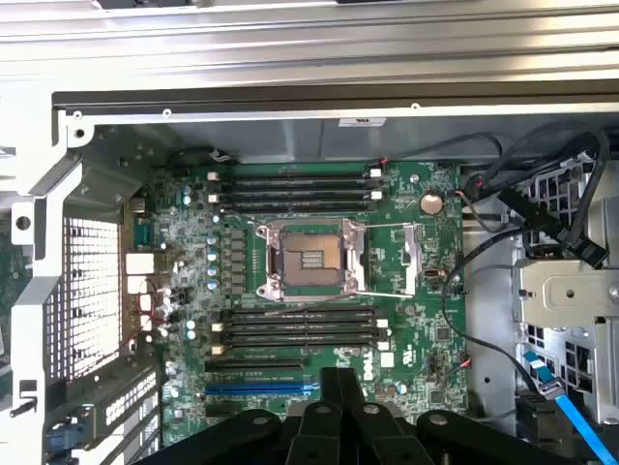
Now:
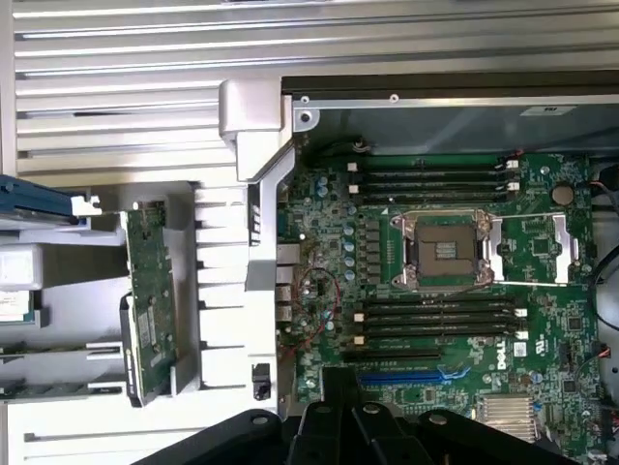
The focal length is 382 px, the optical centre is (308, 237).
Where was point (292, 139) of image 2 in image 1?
[73, 154]
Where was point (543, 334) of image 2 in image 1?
[410, 345]
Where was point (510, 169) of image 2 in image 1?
[374, 177]
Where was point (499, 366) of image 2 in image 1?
[365, 377]
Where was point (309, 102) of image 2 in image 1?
[82, 117]
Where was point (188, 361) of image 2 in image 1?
hidden
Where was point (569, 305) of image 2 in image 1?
[437, 315]
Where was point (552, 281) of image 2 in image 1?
[421, 291]
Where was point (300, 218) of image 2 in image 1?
[166, 227]
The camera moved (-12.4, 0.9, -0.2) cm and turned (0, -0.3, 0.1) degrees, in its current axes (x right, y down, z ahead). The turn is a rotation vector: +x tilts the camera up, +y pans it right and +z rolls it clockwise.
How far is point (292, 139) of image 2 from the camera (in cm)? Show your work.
Same point in image 1: (73, 154)
Lens distortion: small
Corrected for the turn = (73, 154) rotated by (0, 0.3, -0.1) degrees = (76, 155)
Shift in x = 76 - 292 = -216 px
Pixels from centre = 76 - 308 = -232 px
Depth = (focal length * move right - pixels from centre * move ahead) / shift = (382 * (-12.4) - (-232) * (-0.2)) / (-216) = (-4736.8 - 46.4) / (-216) = -4783.2 / (-216) = 22.1 cm
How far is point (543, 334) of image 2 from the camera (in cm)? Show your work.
Same point in image 1: (410, 345)
Lens distortion: small
Corrected for the turn = (410, 345) rotated by (0, 0.3, -0.1) degrees = (412, 345)
Shift in x = 412 - 543 = -131 px
Pixels from centre = 412 - 308 = 104 px
Depth = (focal length * move right - pixels from centre * move ahead) / shift = (382 * (-12.4) - 104 * (-0.2)) / (-131) = (-4736.8 - (-20.8)) / (-131) = -4716 / (-131) = 36.0 cm
